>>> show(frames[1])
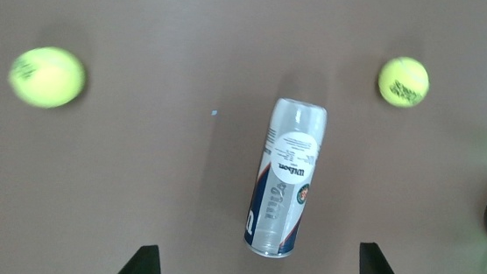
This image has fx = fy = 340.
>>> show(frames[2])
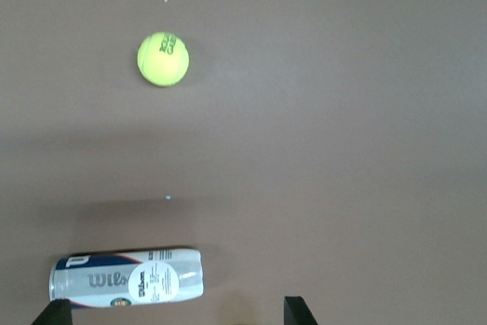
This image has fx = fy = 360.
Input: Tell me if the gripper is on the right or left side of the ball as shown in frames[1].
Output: right
